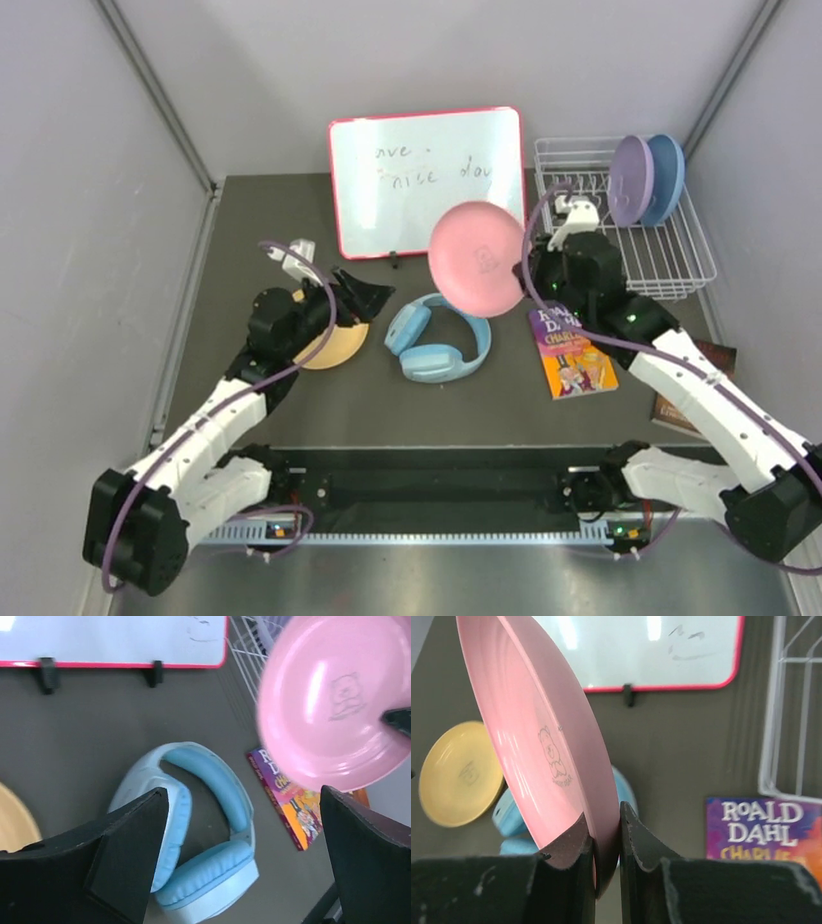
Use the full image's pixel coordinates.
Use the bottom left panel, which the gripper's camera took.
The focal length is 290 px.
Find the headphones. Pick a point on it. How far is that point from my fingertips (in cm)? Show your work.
Where the fingertips would meet: at (242, 792), depth ~ 14.9 cm
Headphones: at (243, 799), depth ~ 40.9 cm
Ahead = object depth - fingertip depth = 40.9 - 14.9 = 26.0 cm
Right of the fingertips ~ 0.3 cm
Down from the fingertips ~ 4.3 cm
Total distance = sqrt(ahead**2 + right**2 + down**2) = sqrt(26.0**2 + 0.3**2 + 4.3**2) = 26.4 cm
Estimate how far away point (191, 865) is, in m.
0.28
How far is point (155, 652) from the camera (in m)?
0.40
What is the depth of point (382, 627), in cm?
25.7
